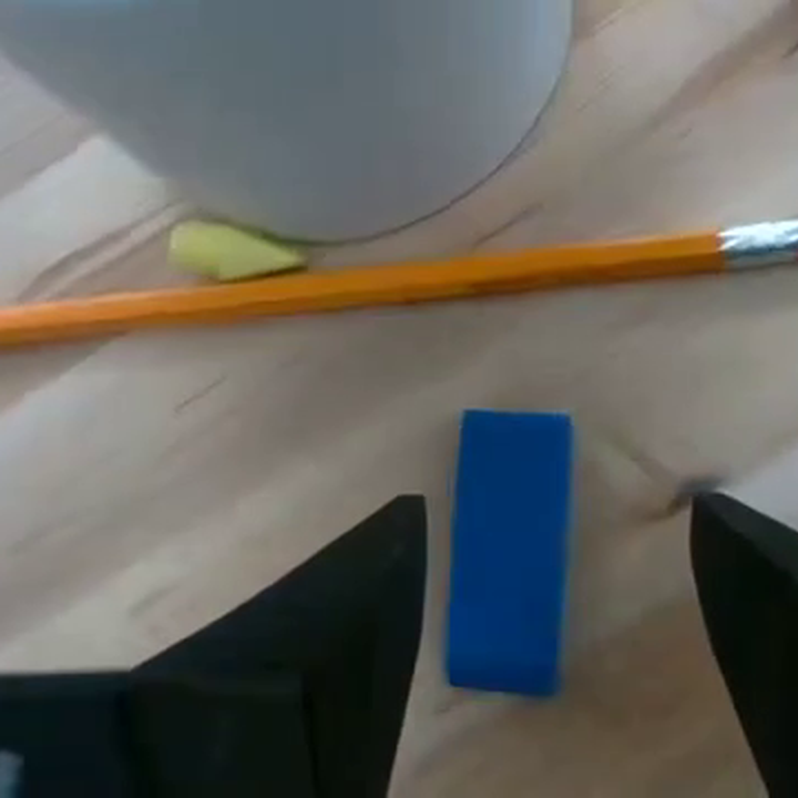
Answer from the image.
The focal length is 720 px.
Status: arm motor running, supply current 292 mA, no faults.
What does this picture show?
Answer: It shows a wooden surface with a few small items on it, seen from just behind a pair of dark gripper fingers.
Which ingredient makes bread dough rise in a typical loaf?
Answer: Yeast
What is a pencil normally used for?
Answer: It is used for writing or drawing.
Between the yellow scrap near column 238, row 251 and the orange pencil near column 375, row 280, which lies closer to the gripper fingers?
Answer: the orange pencil
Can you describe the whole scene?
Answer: A blue rectangular block lies on a light wooden surface between two black gripper fingers. Beyond it, an orange pencil with a metal band at one end lies across the view. Behind the pencil are a small yellow-green piece and a rounded, pale grey-white object.
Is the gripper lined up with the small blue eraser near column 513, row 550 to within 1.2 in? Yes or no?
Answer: yes
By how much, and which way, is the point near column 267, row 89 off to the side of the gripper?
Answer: 1.6 in left
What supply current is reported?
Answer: 292 mA
